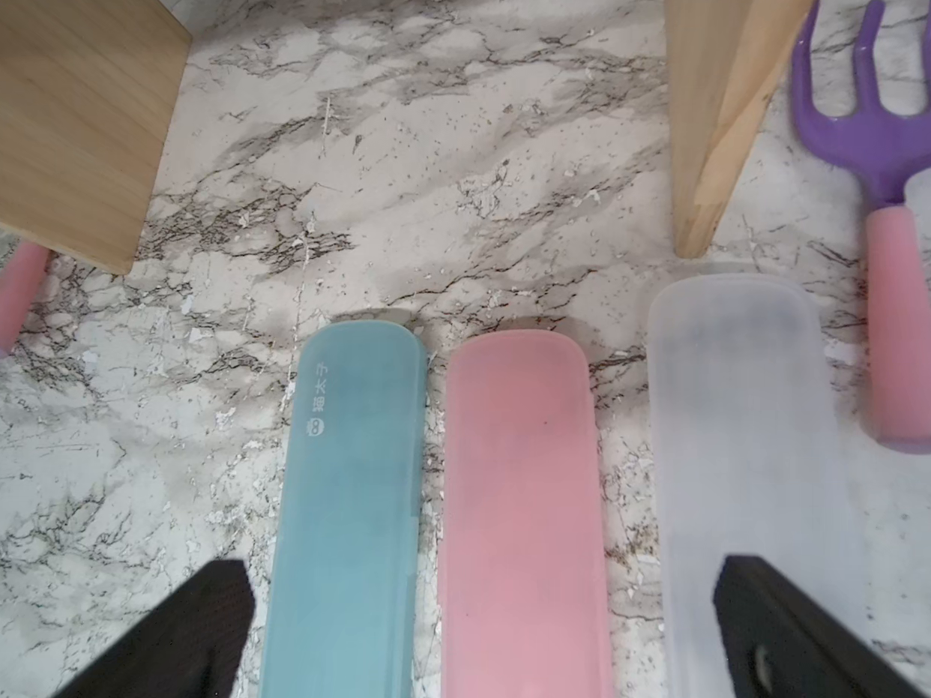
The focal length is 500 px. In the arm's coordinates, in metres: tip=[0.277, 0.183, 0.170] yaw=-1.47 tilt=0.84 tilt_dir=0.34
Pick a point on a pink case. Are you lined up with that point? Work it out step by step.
Pink case: pixel (527, 691)
Where the gripper would land if it went straight down: (561, 540)
Error right in the picture ≈ -0.018 m
Error up in the picture ≈ -0.059 m
Picture right, in the arm's axes = (cos(yaw), sin(yaw)) = (cos(-1.47), sin(-1.47)) = (0.101, -0.995)
Picture up, in the arm's axes = (-sin(yaw), cos(yaw)) = (0.995, 0.101)
Move = error right · picture right + error up · picture up = -0.018 · (0.101, -0.995) + (-0.059) · (0.995, 0.101) = (-0.061, 0.012) m
Goal = tip + move = (0.277, 0.183) + (-0.061, 0.012) = (0.216, 0.195) m
Distance to move = √((-0.061)² + 0.012²) = 0.062 m
Lined up (within 0.02 m)? 0.062 ≥ 0.02, so no
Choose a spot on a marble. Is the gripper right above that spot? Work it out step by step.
Marble: pixel (412, 166)
Where the gripper would land if it went straight down: (561, 540)
Error right in the picture ≈ -0.087 m
Error up in the picture ≈ 0.207 m
Picture right, in the arm's axes = (cos(yaw), sin(yaw)) = (cos(-1.47), sin(-1.47)) = (0.101, -0.995)
Picture up, in the arm's axes = (-sin(yaw), cos(yaw)) = (0.995, 0.101)
Move = error right · picture right + error up · picture up = -0.087 · (0.101, -0.995) + 0.207 · (0.995, 0.101) = (0.197, 0.107) m
Goal = tip + move = (0.277, 0.183) + (0.197, 0.107) = (0.474, 0.290) m
Distance to move = √(0.197² + 0.107²) = 0.224 m
Lined up (within 0.02 m)? 0.224 ≥ 0.02, so no
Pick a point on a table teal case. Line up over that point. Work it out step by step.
Table teal case: pixel (342, 582)
Where the gripper would land if it went straight down: (561, 540)
Error right in the picture ≈ -0.110 m
Error up in the picture ≈ -0.022 m
Picture right, in the arm's axes = (cos(yaw), sin(yaw)) = (cos(-1.47), sin(-1.47)) = (0.101, -0.995)
Picture up, in the arm's axes = (-sin(yaw), cos(yaw)) = (0.995, 0.101)
Move = error right · picture right + error up · picture up = -0.110 · (0.101, -0.995) + (-0.022) · (0.995, 0.101) = (-0.033, 0.107) m
Goal = tip + move = (0.277, 0.183) + (-0.033, 0.107) = (0.244, 0.290) m
Distance to move = √((-0.033)² + 0.107²) = 0.112 m
Already lined up (within 0.02 m)? 0.112 ≥ 0.02, so no
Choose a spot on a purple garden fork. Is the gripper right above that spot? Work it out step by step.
Purple garden fork: pixel (881, 145)
Where the gripper would land if it went straight down: (561, 540)
Error right in the picture ≈ 0.167 m
Error up in the picture ≈ 0.174 m
Picture right, in the arm's axes = (cos(yaw), sin(yaw)) = (cos(-1.47), sin(-1.47)) = (0.101, -0.995)
Picture up, in the arm's axes = (-sin(yaw), cos(yaw)) = (0.995, 0.101)
Move = error right · picture right + error up · picture up = 0.167 · (0.101, -0.995) + 0.174 · (0.995, 0.101) = (0.190, -0.149) m
Goal = tip + move = (0.277, 0.183) + (0.190, -0.149) = (0.467, 0.034) m
Distance to move = √(0.190² + (-0.149)²) = 0.241 m
Lined up (within 0.02 m)? 0.241 ≥ 0.02, so no
